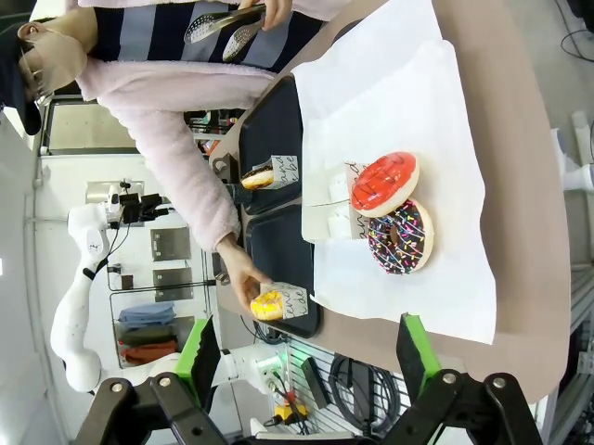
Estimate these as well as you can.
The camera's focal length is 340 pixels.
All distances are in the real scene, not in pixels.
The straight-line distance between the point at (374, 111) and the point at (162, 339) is 366.3 centimetres.
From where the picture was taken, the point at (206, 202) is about 78.0 centimetres away.
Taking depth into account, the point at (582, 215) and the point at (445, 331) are 92.9 centimetres apart.
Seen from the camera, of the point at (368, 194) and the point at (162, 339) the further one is the point at (162, 339).
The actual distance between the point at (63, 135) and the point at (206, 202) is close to 365.7 centimetres.
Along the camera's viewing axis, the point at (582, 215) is 81.9 centimetres out.
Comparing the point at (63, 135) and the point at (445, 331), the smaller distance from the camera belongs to the point at (445, 331).
